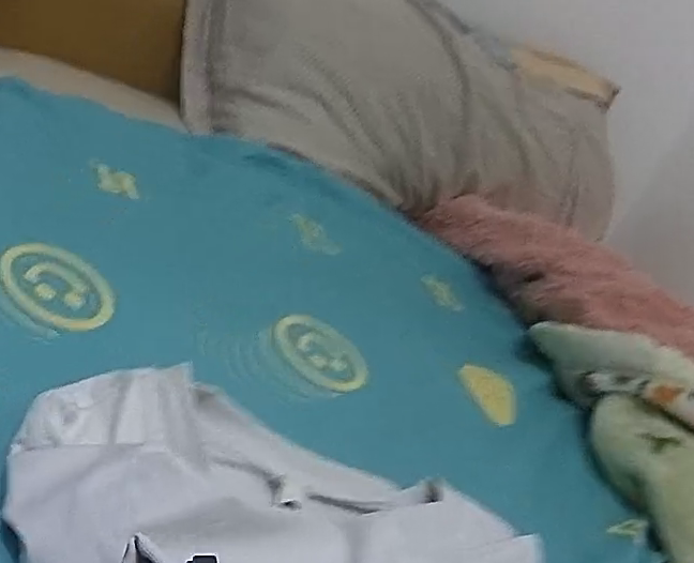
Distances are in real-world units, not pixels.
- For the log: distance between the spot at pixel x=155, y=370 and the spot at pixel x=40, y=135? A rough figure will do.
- About 33cm.
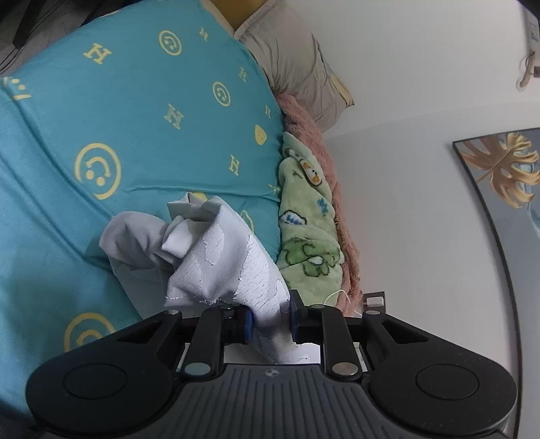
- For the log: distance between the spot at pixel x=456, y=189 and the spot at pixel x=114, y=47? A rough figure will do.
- About 124cm.
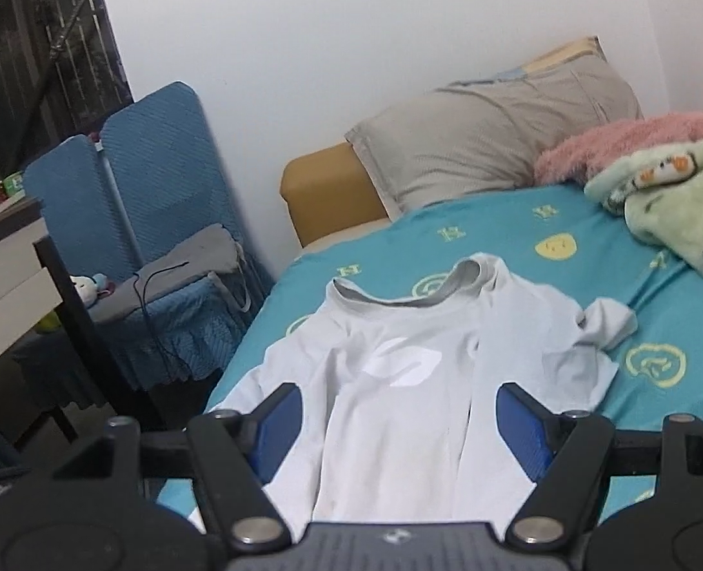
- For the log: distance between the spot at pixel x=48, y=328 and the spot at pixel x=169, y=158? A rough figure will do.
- About 60cm.
